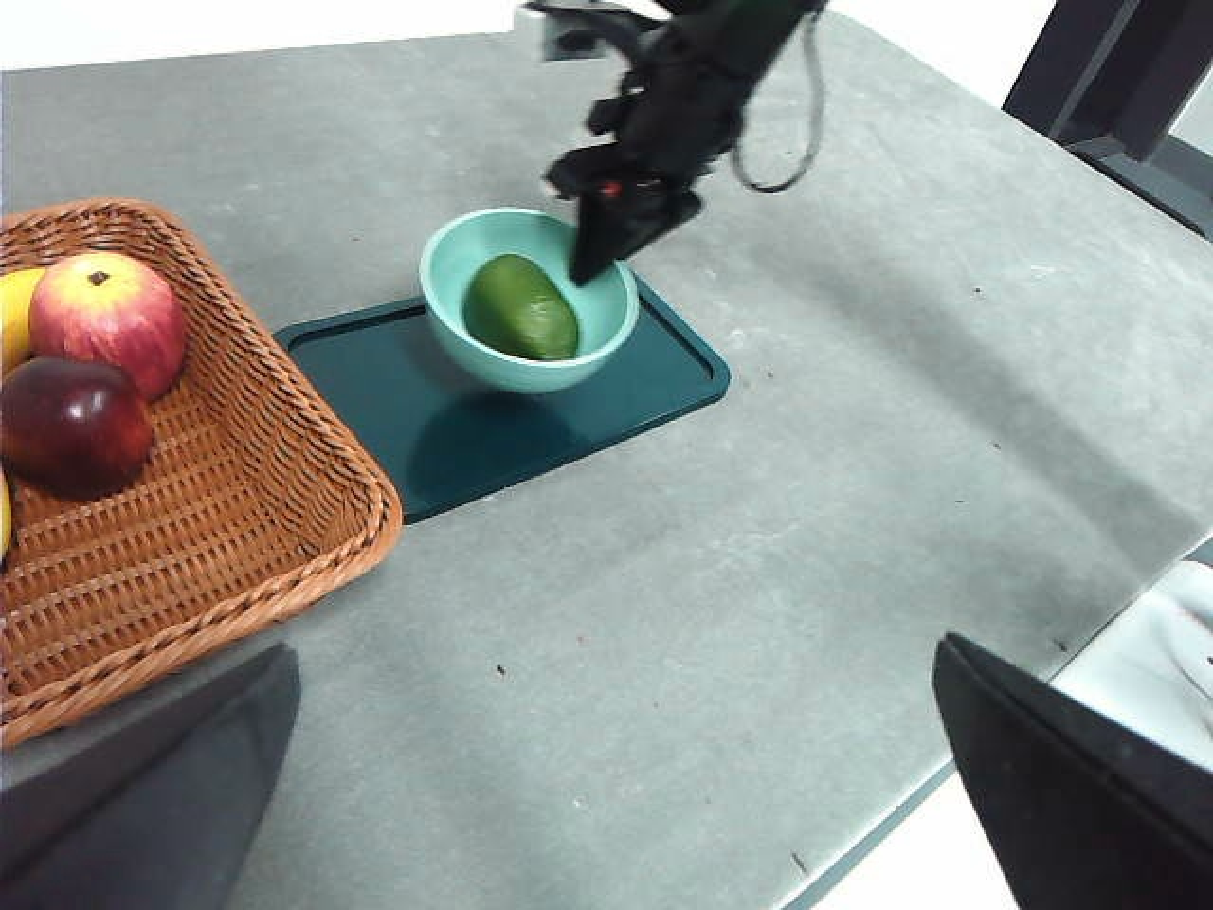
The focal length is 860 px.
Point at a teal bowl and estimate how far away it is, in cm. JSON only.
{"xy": [474, 237], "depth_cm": 51.6}
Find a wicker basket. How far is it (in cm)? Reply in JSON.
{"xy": [258, 507], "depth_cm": 43.4}
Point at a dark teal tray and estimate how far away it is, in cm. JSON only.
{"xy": [452, 440], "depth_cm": 50.2}
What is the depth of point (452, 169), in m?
0.70
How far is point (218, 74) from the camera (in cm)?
72.3
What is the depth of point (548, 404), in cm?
54.1
